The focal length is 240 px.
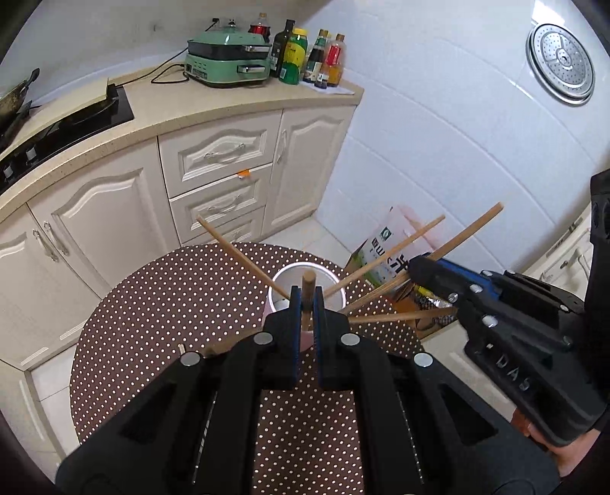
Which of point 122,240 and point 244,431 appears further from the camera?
point 122,240

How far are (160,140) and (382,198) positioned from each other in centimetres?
92.2

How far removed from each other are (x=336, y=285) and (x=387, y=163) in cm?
85.5

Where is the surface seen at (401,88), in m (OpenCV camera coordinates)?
(0.373, -0.572, 0.736)

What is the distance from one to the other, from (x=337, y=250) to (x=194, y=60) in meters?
1.191

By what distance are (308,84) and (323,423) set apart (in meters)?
1.046

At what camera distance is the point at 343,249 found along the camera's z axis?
4.495 ft

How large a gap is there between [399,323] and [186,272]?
348 mm

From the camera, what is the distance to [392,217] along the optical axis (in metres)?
0.871

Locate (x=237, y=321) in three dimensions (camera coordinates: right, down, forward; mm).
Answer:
(-93, 119, 298)

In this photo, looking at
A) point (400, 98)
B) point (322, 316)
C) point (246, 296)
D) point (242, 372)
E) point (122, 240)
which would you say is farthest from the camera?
point (400, 98)

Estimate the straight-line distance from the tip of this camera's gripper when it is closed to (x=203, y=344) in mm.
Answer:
219

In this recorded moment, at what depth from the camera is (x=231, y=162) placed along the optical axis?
0.703 meters

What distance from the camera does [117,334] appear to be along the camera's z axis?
228mm

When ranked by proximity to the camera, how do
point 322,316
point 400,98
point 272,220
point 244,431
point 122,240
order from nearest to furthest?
point 244,431 < point 322,316 < point 122,240 < point 400,98 < point 272,220

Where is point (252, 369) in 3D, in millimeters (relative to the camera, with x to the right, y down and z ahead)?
(-16, 42, 63)

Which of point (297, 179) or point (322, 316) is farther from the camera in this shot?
point (297, 179)

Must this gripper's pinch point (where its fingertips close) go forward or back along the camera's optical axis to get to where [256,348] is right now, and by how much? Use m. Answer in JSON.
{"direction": "back", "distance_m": 0.058}

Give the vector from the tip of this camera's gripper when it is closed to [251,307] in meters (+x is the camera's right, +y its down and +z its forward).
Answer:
(-0.076, 0.068, 0.186)

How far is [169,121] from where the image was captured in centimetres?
44.7

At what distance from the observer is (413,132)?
0.795m

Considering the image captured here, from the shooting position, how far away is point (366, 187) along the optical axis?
1087 millimetres

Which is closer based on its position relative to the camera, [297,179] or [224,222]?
[224,222]

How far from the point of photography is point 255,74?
0.623m

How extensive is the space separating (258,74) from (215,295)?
69.1 centimetres

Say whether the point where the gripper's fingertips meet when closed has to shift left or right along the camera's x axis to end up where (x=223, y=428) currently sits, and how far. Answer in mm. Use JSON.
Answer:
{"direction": "left", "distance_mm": 20}

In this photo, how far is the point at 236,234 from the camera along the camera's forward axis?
1.018m
